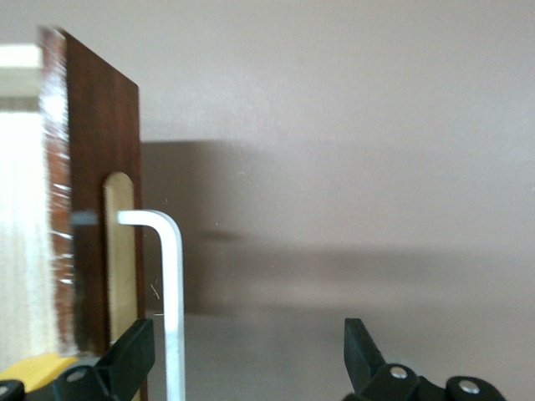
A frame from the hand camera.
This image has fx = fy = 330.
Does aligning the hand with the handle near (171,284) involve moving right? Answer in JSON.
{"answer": false}
